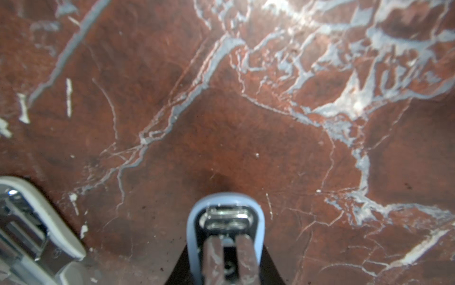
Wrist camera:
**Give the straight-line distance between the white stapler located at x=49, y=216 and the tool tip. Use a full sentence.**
The Euclidean distance from the gripper fingertips to the white stapler located at x=49, y=216 is 9.4 cm.

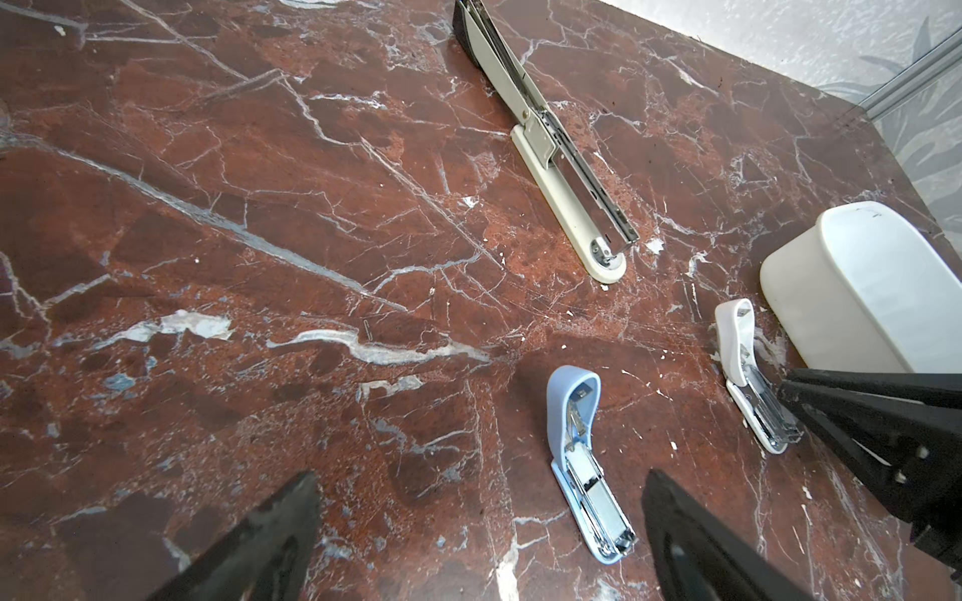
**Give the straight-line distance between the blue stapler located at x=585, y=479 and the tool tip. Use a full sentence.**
The Euclidean distance from the gripper fingertips to the blue stapler located at x=585, y=479 is 12.3 cm.

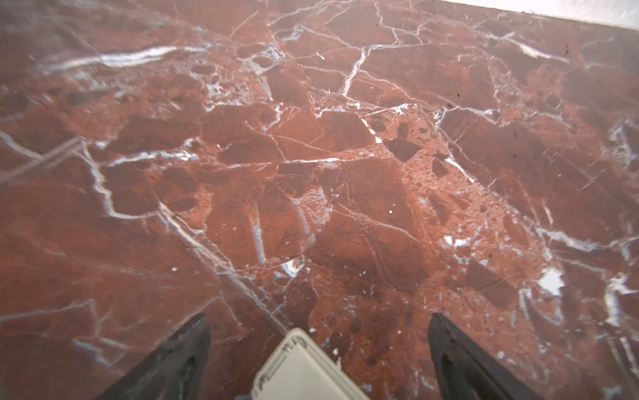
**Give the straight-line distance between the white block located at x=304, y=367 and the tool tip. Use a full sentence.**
The Euclidean distance from the gripper fingertips to the white block located at x=304, y=367 is 1.3 cm.

